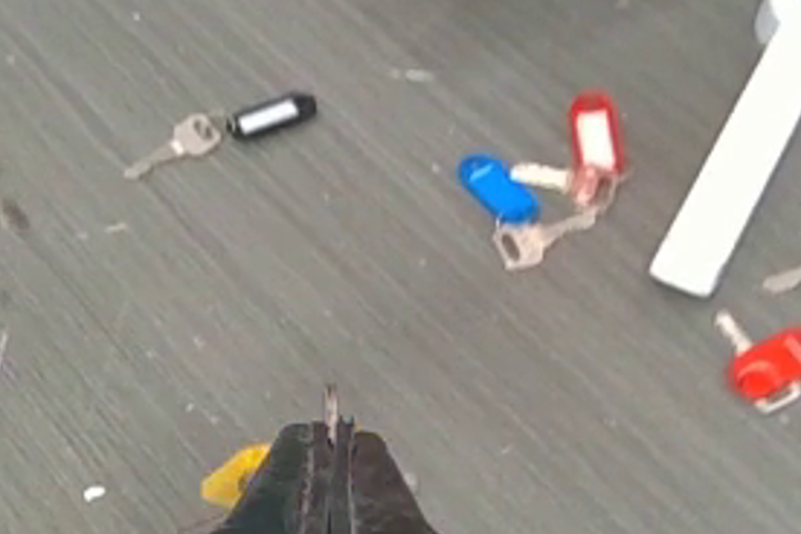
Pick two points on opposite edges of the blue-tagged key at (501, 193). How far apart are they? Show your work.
True span: about 4.5 cm
Opposite edges: (469, 158), (528, 222)
Span in the image = sqrt((528 - 469)^2 + (222 - 158)^2) = 87 px
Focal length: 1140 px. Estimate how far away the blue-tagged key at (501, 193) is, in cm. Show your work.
Depth = focal length * true span / span in the image = 1140 * 4.5 / 87 = 59.0 cm
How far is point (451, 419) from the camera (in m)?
0.513
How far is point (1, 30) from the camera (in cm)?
63.8
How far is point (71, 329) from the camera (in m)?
0.548
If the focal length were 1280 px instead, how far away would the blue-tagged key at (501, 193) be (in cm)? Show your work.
Depth = focal length * true span / span in the image = 1280 * 4.5 / 87 = 66.2 cm
